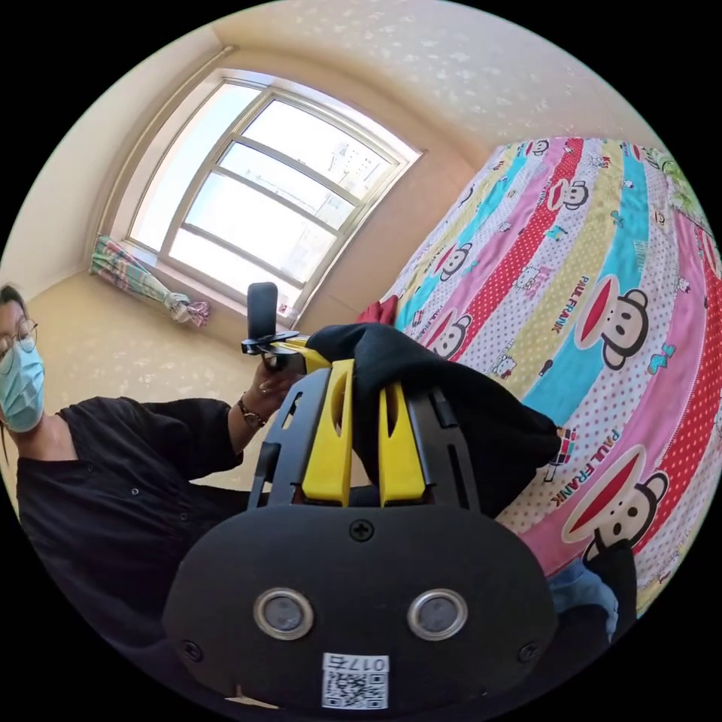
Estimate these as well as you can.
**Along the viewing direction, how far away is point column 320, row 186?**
Point column 320, row 186 sits about 137 cm away.

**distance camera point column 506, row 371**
I'd estimate 47 cm.

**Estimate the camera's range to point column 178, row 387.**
Approximately 106 cm.

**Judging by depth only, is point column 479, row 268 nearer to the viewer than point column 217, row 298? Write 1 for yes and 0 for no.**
1

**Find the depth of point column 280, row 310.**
Depth: 177 cm.

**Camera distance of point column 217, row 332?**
Point column 217, row 332 sits about 163 cm away.

